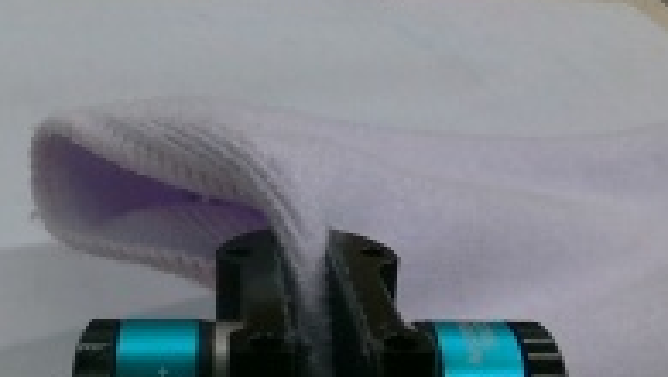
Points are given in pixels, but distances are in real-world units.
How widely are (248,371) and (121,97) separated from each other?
0.182 meters

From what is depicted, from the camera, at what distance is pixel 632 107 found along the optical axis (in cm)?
38.3

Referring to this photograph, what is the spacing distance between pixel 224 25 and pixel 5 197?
0.442 feet

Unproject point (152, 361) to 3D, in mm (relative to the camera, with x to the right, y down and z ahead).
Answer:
(-21, 20, 81)

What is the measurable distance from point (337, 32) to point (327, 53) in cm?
2.1

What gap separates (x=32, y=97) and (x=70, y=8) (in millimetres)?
58

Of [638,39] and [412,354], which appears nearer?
[412,354]

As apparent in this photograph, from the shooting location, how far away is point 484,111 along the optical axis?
0.328 metres

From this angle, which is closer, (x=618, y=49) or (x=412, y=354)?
(x=412, y=354)

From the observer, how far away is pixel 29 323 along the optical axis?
16.7cm

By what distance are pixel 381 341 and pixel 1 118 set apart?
0.174m

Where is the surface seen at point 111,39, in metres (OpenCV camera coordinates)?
(-0.081, -0.054, 0.266)

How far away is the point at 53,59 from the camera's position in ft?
0.804

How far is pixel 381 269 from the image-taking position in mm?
100

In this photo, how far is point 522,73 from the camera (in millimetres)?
367

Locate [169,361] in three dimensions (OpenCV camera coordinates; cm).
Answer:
(-1.9, 2.0, 8.1)

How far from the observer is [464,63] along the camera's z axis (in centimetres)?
35.4

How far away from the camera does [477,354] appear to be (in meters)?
0.088

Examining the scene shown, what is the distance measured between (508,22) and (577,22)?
57 mm

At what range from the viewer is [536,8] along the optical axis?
0.437 metres
